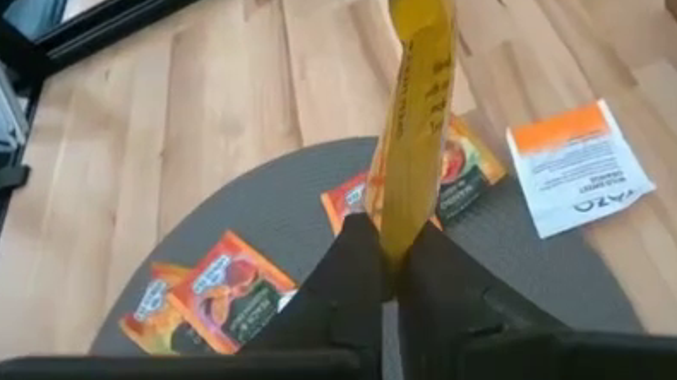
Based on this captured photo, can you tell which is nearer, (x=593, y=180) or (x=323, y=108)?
(x=593, y=180)

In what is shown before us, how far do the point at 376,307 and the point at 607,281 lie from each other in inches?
10.42

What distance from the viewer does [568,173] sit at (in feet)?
1.092

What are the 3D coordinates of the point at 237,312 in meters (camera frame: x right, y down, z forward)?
(-0.067, 0.081, 0.375)

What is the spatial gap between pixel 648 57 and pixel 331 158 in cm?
22.3

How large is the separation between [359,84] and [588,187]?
197 mm

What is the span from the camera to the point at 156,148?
51.3 cm

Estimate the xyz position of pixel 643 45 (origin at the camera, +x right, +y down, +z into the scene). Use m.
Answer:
(0.200, -0.095, 0.360)

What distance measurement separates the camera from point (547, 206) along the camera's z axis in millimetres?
328

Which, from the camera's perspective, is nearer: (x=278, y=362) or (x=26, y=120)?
(x=278, y=362)

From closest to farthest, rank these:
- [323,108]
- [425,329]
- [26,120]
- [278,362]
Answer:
[278,362] → [425,329] → [323,108] → [26,120]

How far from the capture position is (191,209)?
1.485 feet

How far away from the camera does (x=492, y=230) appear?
1.104 ft

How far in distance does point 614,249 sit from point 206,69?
401mm

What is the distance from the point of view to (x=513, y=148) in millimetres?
357

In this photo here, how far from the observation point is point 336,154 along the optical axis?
41.6 cm

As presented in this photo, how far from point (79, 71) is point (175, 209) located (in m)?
0.306

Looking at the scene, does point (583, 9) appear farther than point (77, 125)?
No

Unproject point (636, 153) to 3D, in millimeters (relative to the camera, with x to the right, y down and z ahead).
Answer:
(174, -22, 326)

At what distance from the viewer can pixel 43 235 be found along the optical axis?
0.515m

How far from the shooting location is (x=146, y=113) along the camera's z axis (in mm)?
549

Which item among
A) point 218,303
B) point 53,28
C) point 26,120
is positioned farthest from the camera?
point 53,28

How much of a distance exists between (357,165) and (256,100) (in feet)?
0.453
